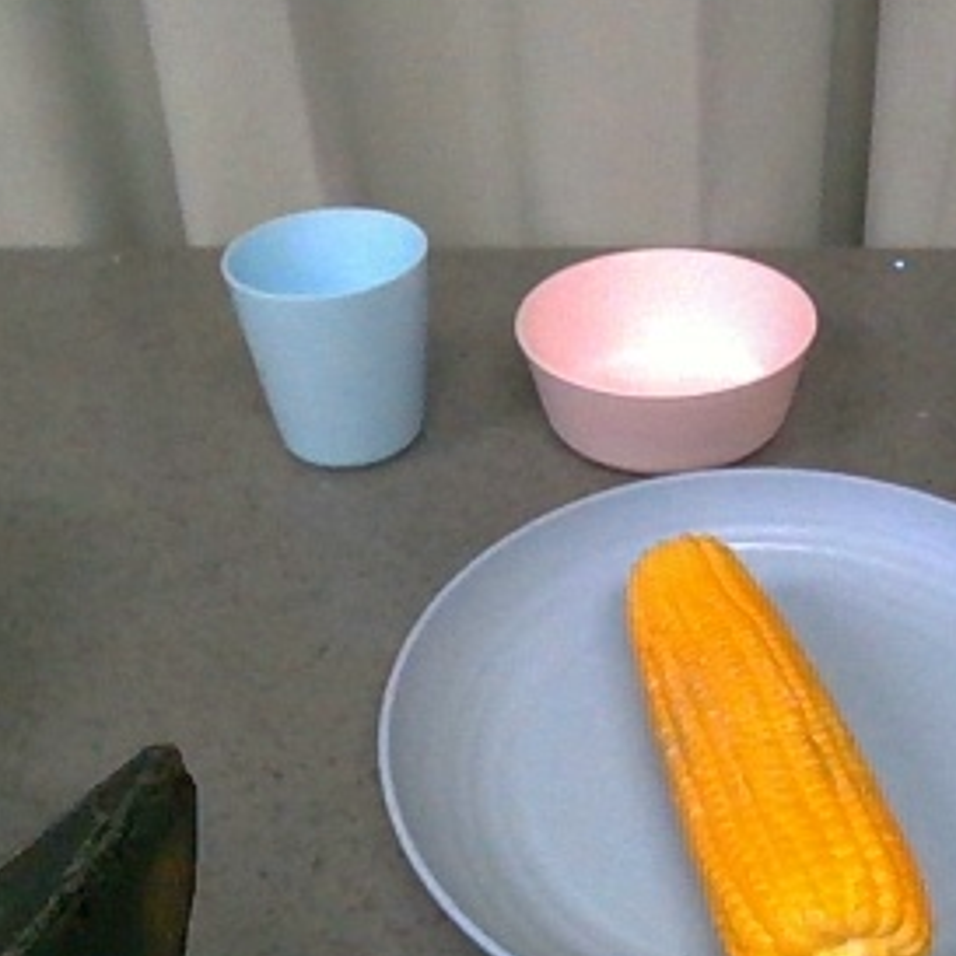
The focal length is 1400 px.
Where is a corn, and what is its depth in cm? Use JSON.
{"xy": [803, 859], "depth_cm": 33.6}
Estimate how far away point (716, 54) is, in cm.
66.8
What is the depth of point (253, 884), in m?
0.38
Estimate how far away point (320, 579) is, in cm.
49.8
